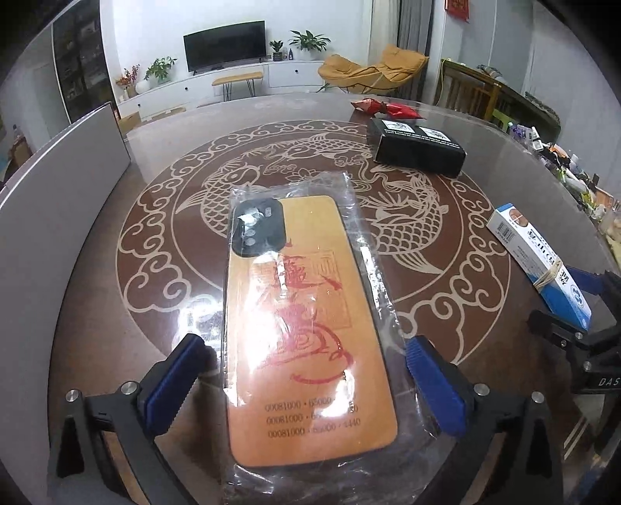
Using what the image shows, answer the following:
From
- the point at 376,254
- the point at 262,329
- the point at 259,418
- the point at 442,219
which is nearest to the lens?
the point at 259,418

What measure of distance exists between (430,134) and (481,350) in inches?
8.68

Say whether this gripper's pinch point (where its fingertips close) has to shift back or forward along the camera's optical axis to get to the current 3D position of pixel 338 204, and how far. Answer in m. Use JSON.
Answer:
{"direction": "forward", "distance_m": 0.034}

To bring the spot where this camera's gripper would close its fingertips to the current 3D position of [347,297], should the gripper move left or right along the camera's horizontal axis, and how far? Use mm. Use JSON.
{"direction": "right", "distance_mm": 22}

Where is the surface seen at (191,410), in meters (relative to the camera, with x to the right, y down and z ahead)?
(-0.056, 0.070, 0.094)

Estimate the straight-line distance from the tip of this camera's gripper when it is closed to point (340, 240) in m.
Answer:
0.057

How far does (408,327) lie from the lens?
0.121 metres

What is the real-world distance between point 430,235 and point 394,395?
11.9cm

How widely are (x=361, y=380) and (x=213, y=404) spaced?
71mm

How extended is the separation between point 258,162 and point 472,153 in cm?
32.6

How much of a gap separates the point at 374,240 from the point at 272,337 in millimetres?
96

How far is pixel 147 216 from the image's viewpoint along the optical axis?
0.579ft

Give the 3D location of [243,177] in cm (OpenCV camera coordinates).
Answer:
(-5.6, -8.4, 20.4)

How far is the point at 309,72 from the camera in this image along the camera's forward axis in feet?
6.530

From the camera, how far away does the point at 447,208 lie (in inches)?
7.20

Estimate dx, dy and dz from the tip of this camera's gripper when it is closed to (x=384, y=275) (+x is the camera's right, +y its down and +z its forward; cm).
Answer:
(4.9, -3.1, 1.1)

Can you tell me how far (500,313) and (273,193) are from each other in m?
0.190

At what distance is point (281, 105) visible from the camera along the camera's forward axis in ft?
1.133

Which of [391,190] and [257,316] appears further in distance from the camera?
[391,190]

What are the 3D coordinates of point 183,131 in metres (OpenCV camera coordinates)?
(-0.195, -0.221, 0.301)

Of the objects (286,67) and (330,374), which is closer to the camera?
(330,374)

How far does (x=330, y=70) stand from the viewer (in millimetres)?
1533

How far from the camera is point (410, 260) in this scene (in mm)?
148

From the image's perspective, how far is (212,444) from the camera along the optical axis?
0.279 ft

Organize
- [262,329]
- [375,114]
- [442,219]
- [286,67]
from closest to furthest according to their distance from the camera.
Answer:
[262,329]
[442,219]
[375,114]
[286,67]

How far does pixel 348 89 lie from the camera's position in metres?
1.508

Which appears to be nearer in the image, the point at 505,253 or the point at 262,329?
the point at 262,329
